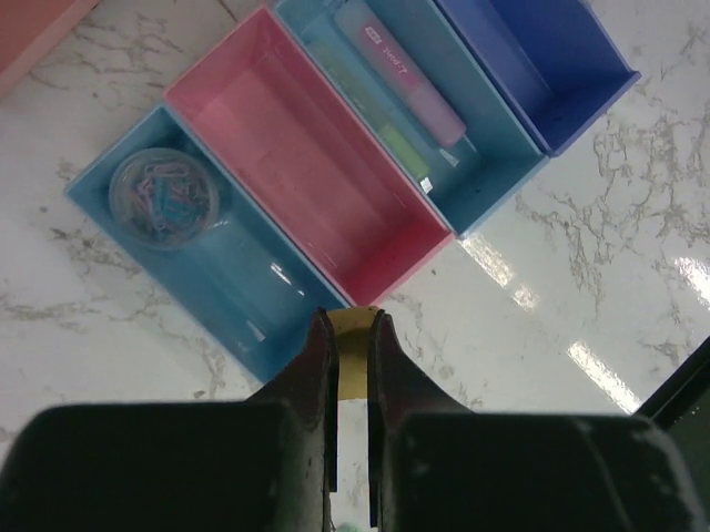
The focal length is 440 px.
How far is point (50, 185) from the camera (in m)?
0.292
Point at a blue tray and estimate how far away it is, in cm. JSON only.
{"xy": [242, 279], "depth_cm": 31.8}
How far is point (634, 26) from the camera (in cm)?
33.4
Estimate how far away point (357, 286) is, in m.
0.296
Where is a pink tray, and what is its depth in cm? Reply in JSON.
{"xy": [262, 108], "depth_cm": 30.0}
